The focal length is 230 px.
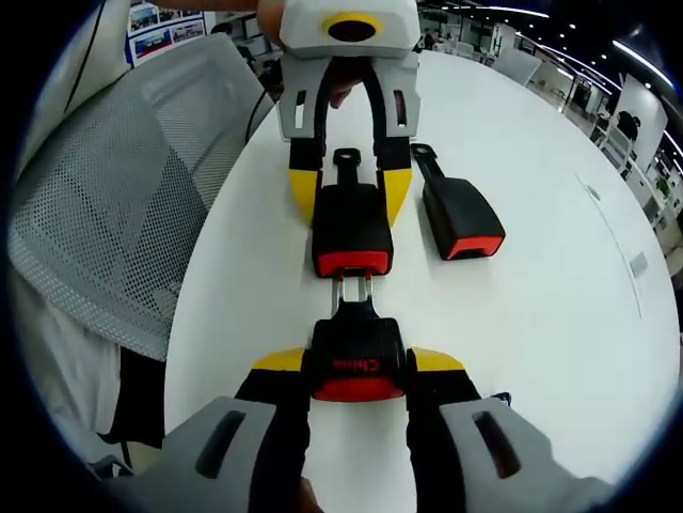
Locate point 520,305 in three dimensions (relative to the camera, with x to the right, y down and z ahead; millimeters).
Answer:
(141, 41, 142)

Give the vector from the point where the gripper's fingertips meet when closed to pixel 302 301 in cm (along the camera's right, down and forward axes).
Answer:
(-3.4, -3.0, 2.2)

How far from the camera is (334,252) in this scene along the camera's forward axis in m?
0.134

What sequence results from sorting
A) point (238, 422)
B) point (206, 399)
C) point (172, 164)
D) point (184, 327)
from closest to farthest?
point (238, 422)
point (206, 399)
point (184, 327)
point (172, 164)

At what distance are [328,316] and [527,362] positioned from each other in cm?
15.7

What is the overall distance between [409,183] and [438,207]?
0.029 metres

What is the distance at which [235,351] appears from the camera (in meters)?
0.126

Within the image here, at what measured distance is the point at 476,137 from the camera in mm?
288

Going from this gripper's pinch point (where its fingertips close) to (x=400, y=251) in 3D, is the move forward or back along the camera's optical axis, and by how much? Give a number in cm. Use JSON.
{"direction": "forward", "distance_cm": 4.4}

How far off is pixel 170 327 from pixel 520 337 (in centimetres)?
28.3

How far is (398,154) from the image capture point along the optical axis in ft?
0.477

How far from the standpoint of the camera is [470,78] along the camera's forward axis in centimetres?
51.2

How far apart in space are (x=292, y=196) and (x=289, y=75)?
0.114 meters

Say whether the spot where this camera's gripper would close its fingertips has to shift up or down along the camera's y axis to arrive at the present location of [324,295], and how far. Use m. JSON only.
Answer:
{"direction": "up", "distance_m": 0.034}

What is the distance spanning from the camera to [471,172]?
0.762 feet

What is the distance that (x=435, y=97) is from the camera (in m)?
0.378

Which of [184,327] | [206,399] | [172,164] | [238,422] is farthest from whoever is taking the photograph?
[172,164]

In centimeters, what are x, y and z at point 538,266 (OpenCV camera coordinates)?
(18.6, 1.2, 16.2)

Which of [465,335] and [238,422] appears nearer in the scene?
[238,422]

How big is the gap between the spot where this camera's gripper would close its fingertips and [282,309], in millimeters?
57

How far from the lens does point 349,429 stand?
10.2cm

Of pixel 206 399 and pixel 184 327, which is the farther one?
pixel 184 327

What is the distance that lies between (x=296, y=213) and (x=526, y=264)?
8.63 inches

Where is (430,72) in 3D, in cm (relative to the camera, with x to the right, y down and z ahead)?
(27.9, -61.5, 53.8)

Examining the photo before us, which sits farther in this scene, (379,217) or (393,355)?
(379,217)

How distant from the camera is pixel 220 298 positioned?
146 mm

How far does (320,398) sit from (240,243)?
135mm
